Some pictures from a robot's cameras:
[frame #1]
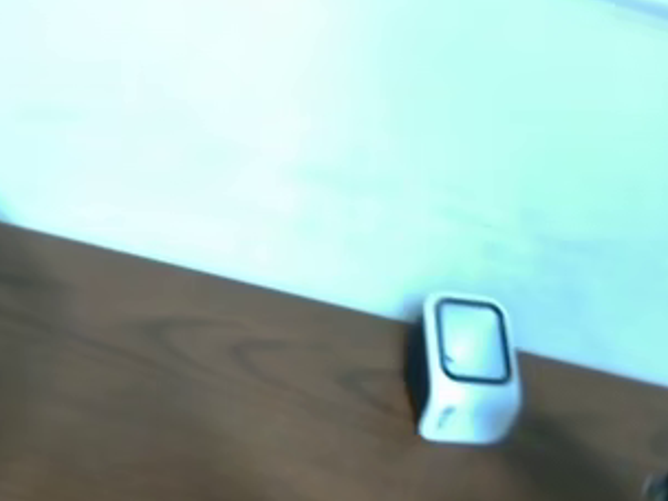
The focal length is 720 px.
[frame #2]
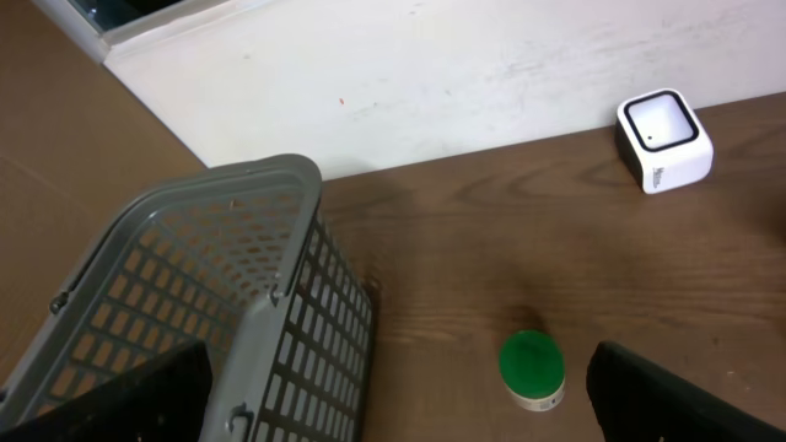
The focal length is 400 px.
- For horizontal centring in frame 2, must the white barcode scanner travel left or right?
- left
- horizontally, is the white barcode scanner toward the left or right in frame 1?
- right
